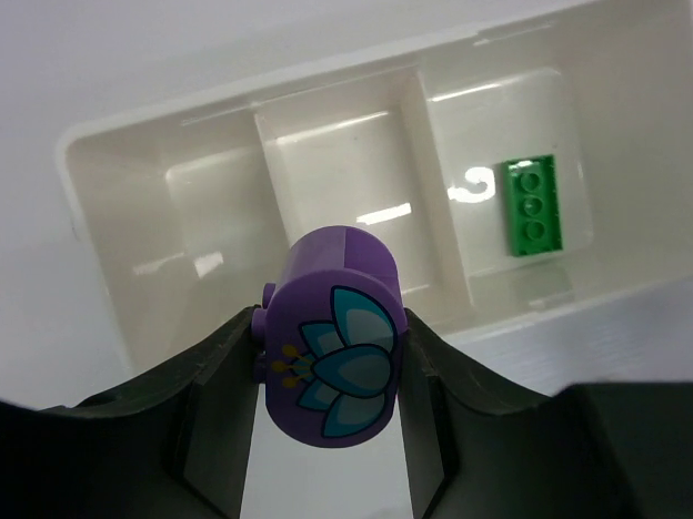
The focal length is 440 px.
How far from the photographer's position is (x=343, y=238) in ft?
0.448

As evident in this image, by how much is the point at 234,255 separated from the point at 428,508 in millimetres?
232

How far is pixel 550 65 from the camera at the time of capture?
0.925 feet

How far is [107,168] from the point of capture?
225 mm

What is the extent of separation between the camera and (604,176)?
0.905ft

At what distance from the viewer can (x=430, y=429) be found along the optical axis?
0.080m

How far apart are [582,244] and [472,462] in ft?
0.924

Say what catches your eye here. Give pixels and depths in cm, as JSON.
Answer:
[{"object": "purple brick", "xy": [332, 328], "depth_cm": 11.6}, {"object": "green brick", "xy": [530, 204], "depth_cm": 28.6}, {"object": "tray", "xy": [94, 185], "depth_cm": 21.3}]

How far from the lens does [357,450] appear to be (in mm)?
311

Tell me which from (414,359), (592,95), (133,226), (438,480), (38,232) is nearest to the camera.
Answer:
(438,480)

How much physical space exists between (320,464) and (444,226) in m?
0.192

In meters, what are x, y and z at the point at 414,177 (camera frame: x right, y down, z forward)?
(0.045, -0.054, 0.288)

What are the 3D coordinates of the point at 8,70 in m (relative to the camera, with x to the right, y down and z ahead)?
(-0.218, -0.122, 0.279)

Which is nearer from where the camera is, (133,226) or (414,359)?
(414,359)

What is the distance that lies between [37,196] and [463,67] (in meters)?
0.283

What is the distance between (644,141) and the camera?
0.785ft

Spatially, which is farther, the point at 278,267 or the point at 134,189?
the point at 278,267

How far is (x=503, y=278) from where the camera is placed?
287 mm
